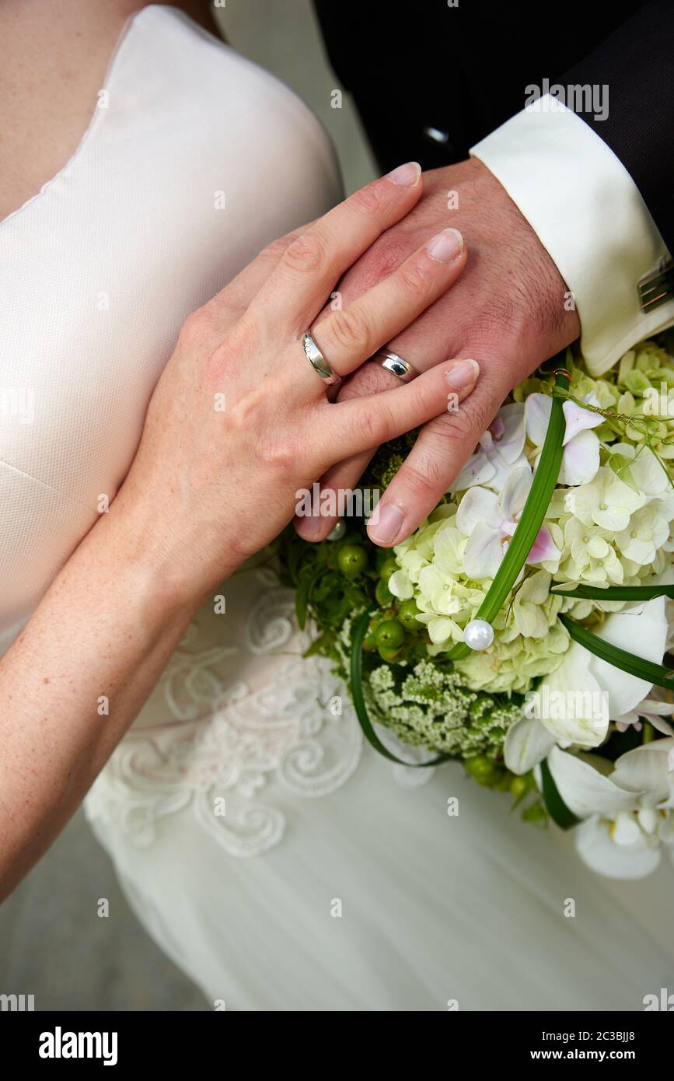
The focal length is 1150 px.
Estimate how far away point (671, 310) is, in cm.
57.1
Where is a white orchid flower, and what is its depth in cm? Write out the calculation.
Pixel: (499, 526)
Edges: (486, 577), (515, 469)
Size in pixels = √((515 − 486)² + (577 − 469)²) = 112 px
Physical size ≈ 5.0 cm
Depth = focal length × physical size ÷ size in pixels = 1150 × 5.0 ÷ 112 = 51.3 cm
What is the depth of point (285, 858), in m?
0.70
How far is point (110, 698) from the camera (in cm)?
58.8
